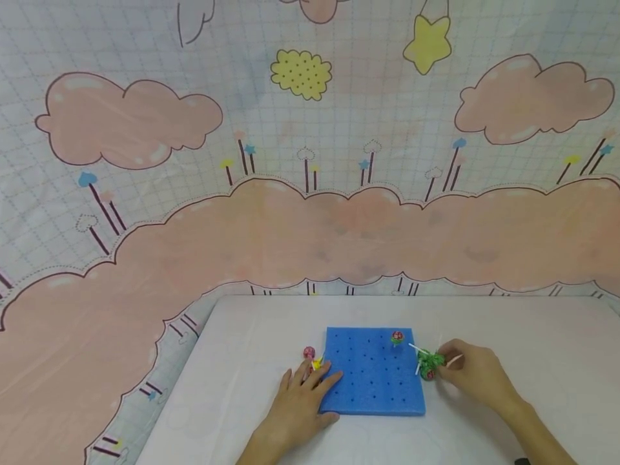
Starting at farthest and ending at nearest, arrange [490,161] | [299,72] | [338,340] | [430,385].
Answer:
[338,340], [430,385], [490,161], [299,72]

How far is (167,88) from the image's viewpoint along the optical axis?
44.6cm

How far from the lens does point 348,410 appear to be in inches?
21.63

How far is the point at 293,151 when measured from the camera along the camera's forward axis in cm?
55.2

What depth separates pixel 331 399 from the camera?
570 mm

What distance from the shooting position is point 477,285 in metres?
0.746

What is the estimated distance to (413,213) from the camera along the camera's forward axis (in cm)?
62.1

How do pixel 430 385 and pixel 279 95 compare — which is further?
pixel 430 385

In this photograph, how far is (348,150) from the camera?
0.535 m

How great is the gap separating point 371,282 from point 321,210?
0.896 feet

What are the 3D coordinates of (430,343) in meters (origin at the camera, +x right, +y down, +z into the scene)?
(0.255, 0.261, 0.634)

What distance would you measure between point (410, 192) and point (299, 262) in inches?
12.62

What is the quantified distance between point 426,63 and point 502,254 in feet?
1.587

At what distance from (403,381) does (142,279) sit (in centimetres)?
53.4

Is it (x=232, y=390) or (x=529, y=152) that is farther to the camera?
(x=232, y=390)

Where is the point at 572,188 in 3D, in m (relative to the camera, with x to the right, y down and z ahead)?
(0.489, -0.090, 0.536)

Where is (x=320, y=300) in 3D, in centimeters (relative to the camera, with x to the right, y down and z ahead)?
(2.9, 19.9, 82.3)

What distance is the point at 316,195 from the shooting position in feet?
2.000

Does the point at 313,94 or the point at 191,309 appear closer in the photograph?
the point at 313,94

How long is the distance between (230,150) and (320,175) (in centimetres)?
16.4

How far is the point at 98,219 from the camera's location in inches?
19.29

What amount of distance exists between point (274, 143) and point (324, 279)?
1.321 feet

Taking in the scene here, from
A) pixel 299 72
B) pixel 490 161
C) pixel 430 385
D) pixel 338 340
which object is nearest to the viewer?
pixel 299 72
